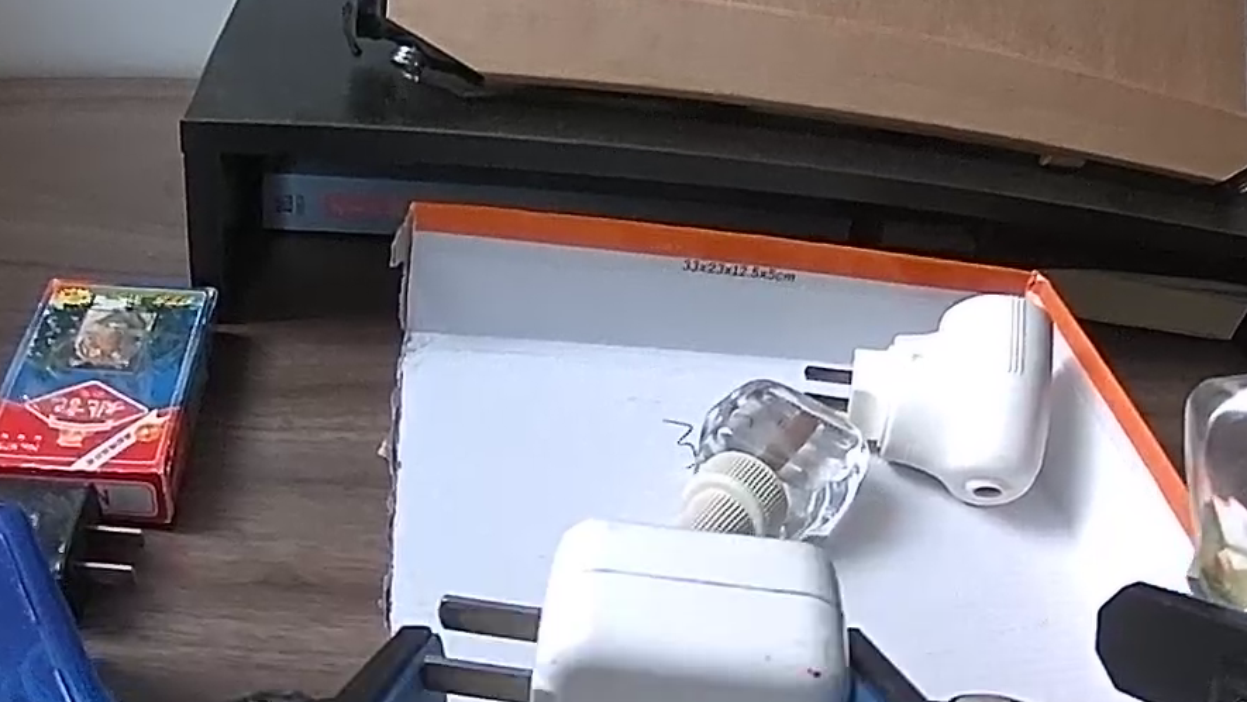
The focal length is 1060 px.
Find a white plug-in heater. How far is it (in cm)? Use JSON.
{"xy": [971, 402], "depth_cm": 31.2}
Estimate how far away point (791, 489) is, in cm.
29.5
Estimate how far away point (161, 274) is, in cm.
35.4
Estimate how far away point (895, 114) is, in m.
0.359
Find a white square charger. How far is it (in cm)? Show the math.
Location: (689, 691)
Opposite edges: (531, 668), (847, 698)
Size in pixels = √((847 - 531)² + (698 - 668)²) = 317 px
Physical size ≈ 3.9 cm
Depth = focal length × physical size / size in pixels = 1060 × 3.9 / 317 = 13.0 cm
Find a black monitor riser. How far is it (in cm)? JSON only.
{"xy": [302, 127], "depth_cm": 29.9}
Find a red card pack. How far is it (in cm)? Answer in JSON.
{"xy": [104, 402], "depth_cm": 27.4}
